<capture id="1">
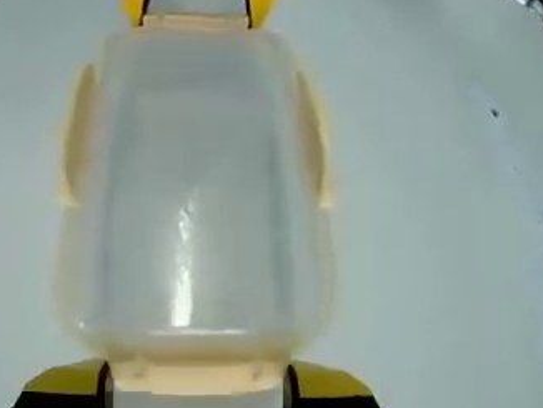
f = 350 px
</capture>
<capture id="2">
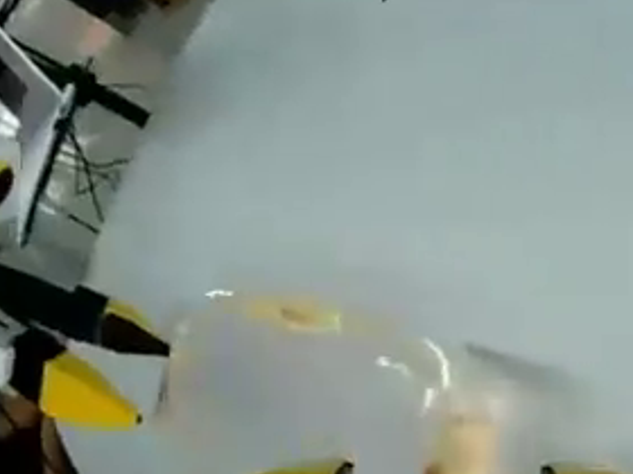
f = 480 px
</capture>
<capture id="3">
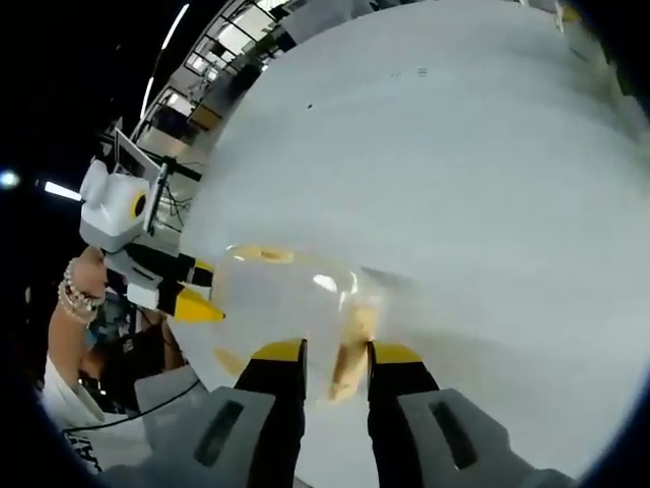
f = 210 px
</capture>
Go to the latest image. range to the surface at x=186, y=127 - 374.6 cm
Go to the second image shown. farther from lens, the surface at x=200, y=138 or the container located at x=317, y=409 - the surface at x=200, y=138
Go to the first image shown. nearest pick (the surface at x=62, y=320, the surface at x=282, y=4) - the surface at x=62, y=320
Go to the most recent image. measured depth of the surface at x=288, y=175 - 31.0 cm
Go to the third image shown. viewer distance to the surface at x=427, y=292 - 16.3 cm
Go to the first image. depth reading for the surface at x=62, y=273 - 17.1 cm
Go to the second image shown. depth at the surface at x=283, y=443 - 28.0 cm
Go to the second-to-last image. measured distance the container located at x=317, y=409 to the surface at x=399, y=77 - 23.2 cm
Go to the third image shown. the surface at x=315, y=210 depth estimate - 25.6 cm
